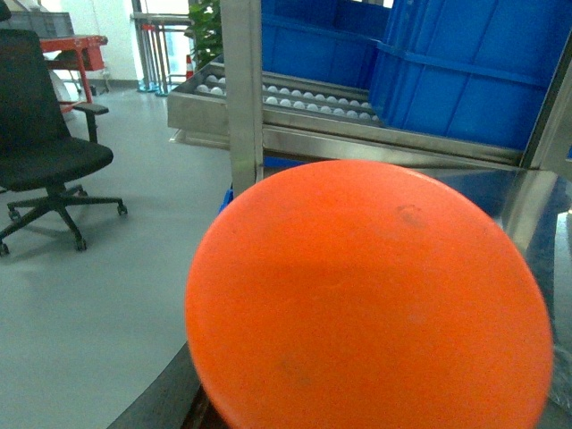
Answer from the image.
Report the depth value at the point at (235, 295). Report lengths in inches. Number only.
2.5
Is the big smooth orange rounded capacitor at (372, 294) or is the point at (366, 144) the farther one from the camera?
point at (366, 144)
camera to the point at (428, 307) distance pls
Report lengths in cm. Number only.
6.2
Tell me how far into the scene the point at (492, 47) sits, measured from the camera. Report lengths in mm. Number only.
723
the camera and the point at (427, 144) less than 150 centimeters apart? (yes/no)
yes
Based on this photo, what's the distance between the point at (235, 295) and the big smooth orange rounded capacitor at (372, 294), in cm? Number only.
2.4
